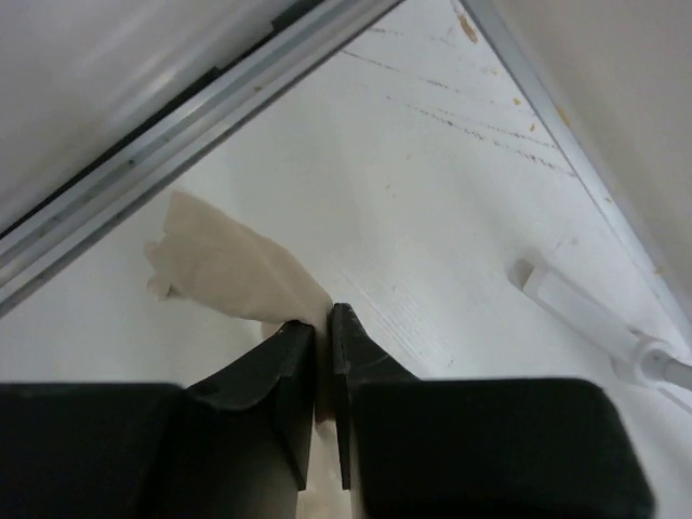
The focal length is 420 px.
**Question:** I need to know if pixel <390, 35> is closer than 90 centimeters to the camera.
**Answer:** Yep

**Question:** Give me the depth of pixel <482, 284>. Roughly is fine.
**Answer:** About 43 centimeters

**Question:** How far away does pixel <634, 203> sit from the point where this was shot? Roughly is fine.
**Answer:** About 44 centimeters

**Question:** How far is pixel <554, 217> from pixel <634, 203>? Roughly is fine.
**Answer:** About 9 centimeters

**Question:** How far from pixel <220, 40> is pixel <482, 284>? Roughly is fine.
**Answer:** About 34 centimeters

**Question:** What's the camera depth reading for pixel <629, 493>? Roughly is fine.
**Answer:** About 3 centimeters

